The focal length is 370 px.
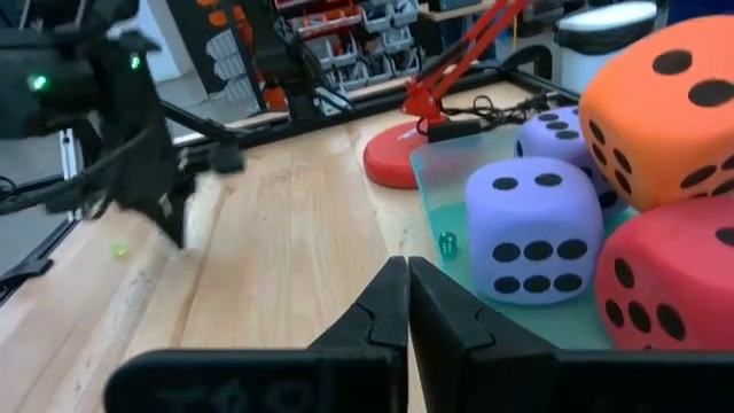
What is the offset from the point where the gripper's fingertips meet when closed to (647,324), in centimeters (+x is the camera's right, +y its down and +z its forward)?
(13.0, 3.9, 8.0)

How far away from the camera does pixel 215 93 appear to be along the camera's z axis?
347.2 centimetres

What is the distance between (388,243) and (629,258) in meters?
0.202

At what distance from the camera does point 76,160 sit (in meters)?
0.570

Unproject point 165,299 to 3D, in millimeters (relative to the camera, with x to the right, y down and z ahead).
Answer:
(-196, 86, 357)

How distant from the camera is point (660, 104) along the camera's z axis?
18.6 centimetres

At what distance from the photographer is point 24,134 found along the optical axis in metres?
0.266

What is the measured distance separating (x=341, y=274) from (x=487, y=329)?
27.8 cm

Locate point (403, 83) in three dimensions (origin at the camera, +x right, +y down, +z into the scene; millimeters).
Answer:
(66, -252, 745)

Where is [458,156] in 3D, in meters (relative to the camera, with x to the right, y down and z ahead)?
(0.087, -0.052, 0.368)

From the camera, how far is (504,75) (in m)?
0.659

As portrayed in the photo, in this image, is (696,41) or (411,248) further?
(411,248)

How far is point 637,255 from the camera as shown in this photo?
7.41 inches

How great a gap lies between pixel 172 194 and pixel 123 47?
137 millimetres

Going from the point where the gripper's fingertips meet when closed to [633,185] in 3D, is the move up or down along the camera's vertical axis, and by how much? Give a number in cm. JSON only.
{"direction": "up", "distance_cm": 3.3}

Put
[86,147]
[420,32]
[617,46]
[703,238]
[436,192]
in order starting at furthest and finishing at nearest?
[420,32] → [617,46] → [86,147] → [436,192] → [703,238]

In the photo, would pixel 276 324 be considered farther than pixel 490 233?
Yes

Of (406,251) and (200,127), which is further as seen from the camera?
(200,127)

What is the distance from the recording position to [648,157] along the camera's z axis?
188 mm

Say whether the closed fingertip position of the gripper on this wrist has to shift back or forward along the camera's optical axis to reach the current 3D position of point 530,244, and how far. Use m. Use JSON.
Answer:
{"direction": "forward", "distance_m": 0.120}

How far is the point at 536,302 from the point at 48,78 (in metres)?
0.385

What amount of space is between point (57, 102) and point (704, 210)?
422 millimetres

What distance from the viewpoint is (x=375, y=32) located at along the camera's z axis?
2011 millimetres

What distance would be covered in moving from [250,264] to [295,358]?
1.185 ft

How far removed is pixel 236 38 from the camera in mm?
2242

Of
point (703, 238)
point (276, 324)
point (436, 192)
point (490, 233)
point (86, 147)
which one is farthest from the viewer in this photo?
point (86, 147)

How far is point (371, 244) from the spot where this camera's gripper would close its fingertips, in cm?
25.3
